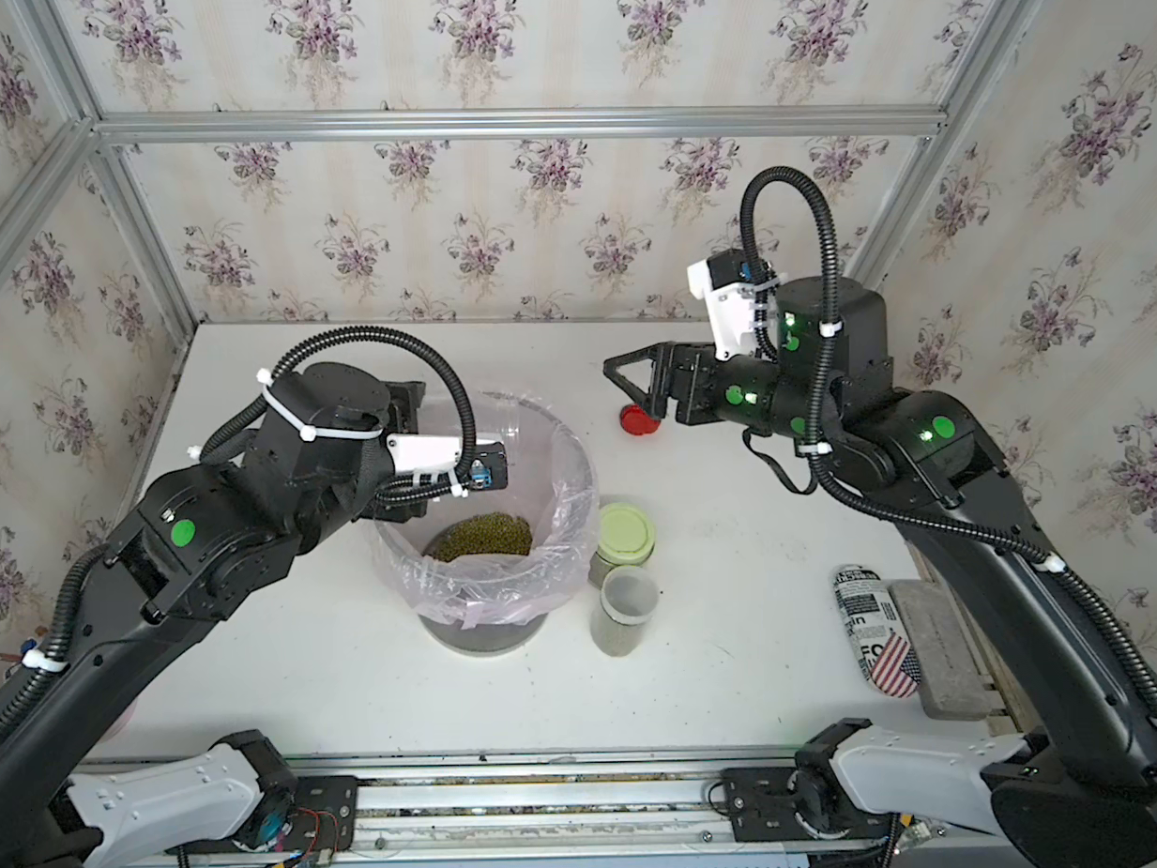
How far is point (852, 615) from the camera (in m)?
0.870
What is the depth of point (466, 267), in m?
1.200
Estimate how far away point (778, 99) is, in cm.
98.3
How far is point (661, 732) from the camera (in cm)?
81.9
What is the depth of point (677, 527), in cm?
96.5
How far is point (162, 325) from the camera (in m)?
1.199
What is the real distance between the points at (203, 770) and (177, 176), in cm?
82.6
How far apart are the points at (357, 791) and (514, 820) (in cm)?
17.8
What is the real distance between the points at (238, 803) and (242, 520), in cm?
36.6
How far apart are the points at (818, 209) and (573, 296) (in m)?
0.807
